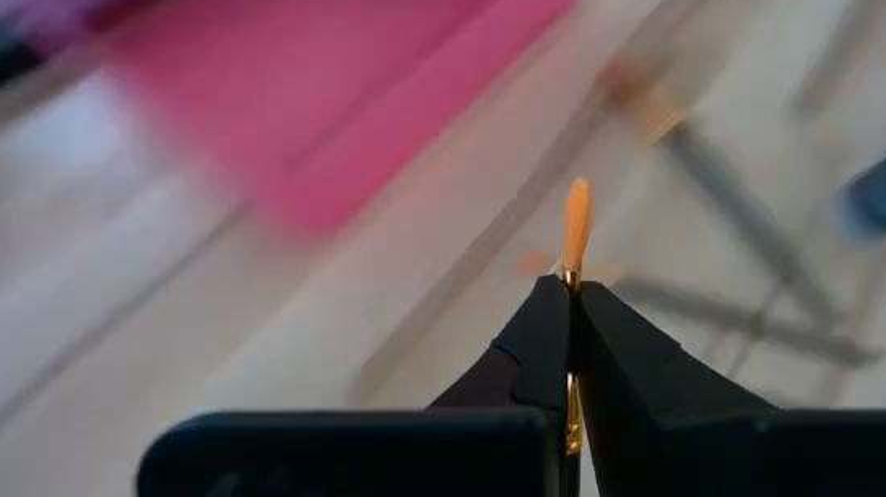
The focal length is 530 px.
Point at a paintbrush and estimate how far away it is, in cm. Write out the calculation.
Position in the image: (626, 80)
Edge pixels: (611, 64), (834, 323)
Size in pixels = sqrt((834 - 611)^2 + (323 - 64)^2) = 342 px
True size ≈ 18.3 cm
Distance from the camera = focal length * true size / size in pixels = 530 * 18.3 / 342 = 28.4 cm
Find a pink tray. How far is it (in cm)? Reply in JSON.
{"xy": [306, 60], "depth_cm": 28.8}
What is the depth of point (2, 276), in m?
0.218
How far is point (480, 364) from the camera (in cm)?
6.9
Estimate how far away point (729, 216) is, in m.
0.276
